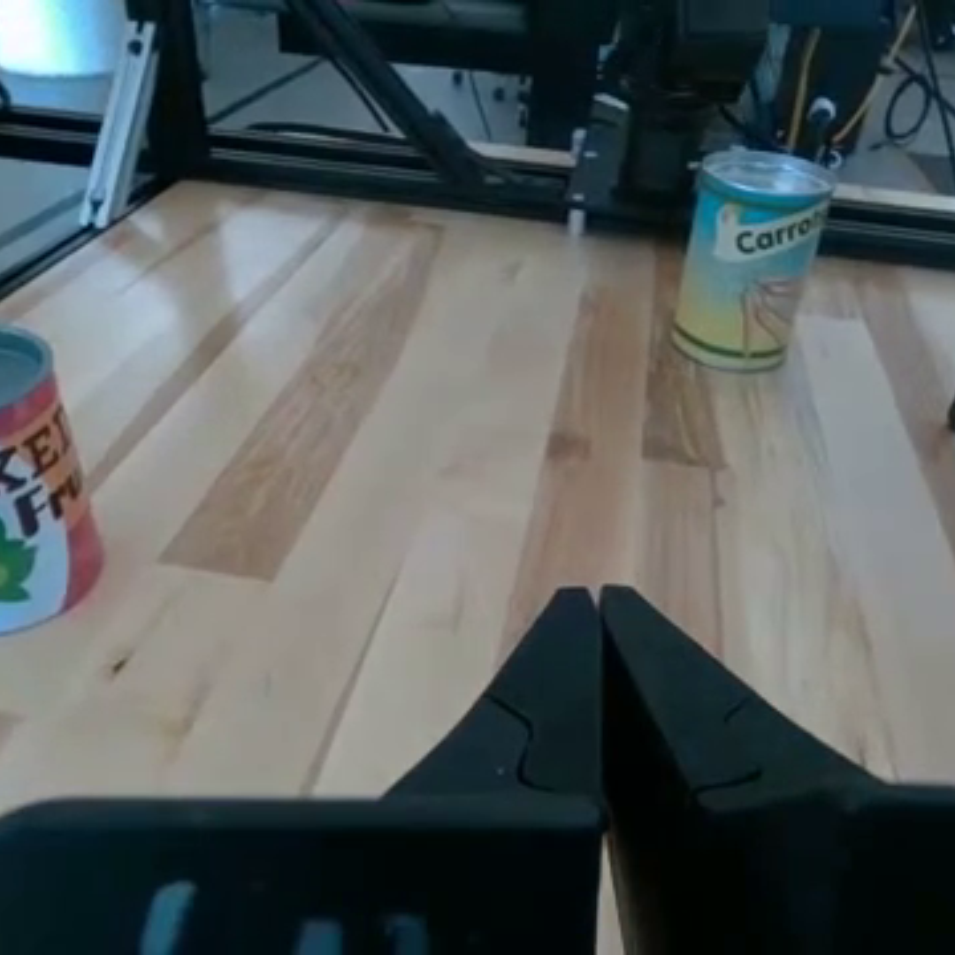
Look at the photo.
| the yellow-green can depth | 41.3 centimeters |
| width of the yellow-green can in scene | 5.9 centimeters |
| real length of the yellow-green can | 11.3 centimeters |
